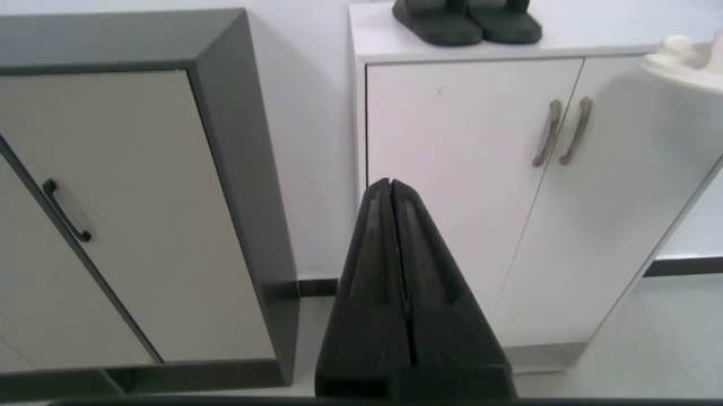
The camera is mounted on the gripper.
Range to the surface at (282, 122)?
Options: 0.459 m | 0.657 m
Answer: 0.657 m
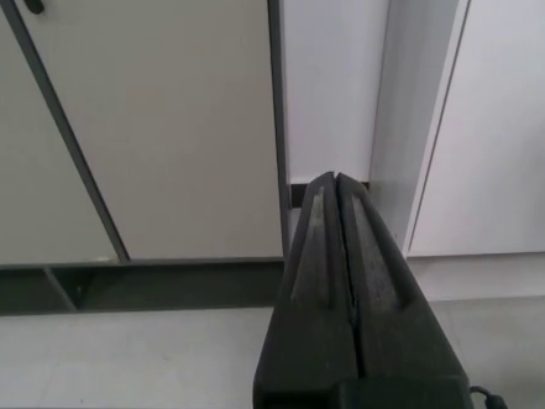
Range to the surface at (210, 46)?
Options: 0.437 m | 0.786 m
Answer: 0.437 m
